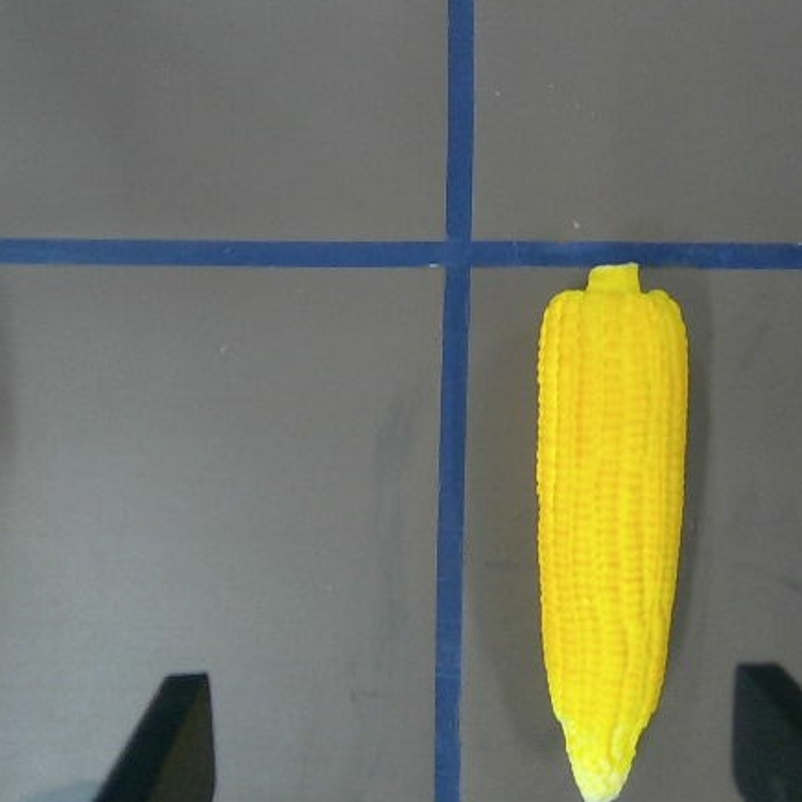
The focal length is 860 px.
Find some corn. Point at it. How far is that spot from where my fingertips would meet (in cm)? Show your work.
Where the fingertips would meet: pixel (467, 689), depth: about 16.0 cm
Corn: pixel (611, 340), depth: about 28.3 cm
Forward = object depth - fingertip depth = 28.3 - 16.0 = 12.3 cm
Right of the fingertips: about 5.7 cm
Down from the fingertips: about -7.1 cm
Straight-line distance = sqrt(forward^2 + right^2 + down^2) = sqrt(12.3^2 + 5.7^2 + (-7.1)^2) = 15.3 cm
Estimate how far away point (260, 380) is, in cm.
32.8
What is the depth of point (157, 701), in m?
0.135
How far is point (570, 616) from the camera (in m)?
0.288
